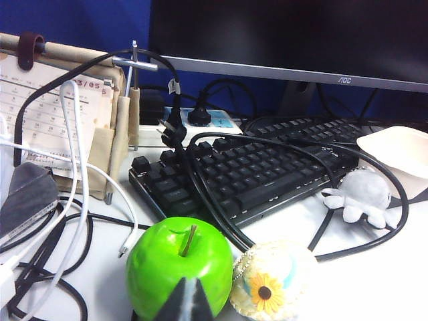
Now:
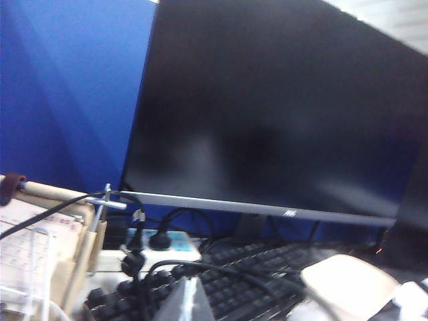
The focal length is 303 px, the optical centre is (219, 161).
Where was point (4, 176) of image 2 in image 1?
[19, 37]
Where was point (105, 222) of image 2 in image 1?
[138, 89]
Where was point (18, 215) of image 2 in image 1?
[44, 80]
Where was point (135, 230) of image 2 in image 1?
[172, 105]
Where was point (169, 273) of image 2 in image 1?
[211, 145]
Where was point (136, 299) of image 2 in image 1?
[180, 166]
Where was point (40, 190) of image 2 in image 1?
[61, 51]
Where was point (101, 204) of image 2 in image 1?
[130, 66]
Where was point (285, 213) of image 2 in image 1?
[339, 80]
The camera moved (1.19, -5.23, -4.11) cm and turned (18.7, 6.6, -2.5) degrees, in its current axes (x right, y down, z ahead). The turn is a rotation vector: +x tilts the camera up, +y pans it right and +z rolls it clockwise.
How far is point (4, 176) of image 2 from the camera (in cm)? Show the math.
In image 1: (19, 37)
Lens distortion: small
With the camera's turn undone = (19, 37) rotated by (-18.7, -6.6, 2.5) degrees = (-12, 128)
Shift in y = 128 - 176 = -48 px
Pixels from centre = 128 - 161 = -33 px
Depth = (focal length * move down - pixels from centre * move ahead) / shift = (303 * (-5.23) - (-33) * (-4.11)) / (-48) = (-1584.69 - 135.63) / (-48) = -1720.32 / (-48) = 35.8 cm
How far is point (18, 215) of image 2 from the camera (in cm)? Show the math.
In image 1: (44, 80)
Lens distortion: small
With the camera's turn undone = (44, 80) rotated by (-18.7, -6.6, 2.5) degrees = (4, 170)
Shift in y = 170 - 215 = -45 px
Pixels from centre = 170 - 161 = 9 px
Depth = (focal length * move down - pixels from centre * move ahead) / shift = (303 * (-5.23) - 9 * (-4.11)) / (-45) = (-1584.69 - (-36.99)) / (-45) = -1547.7 / (-45) = 34.4 cm
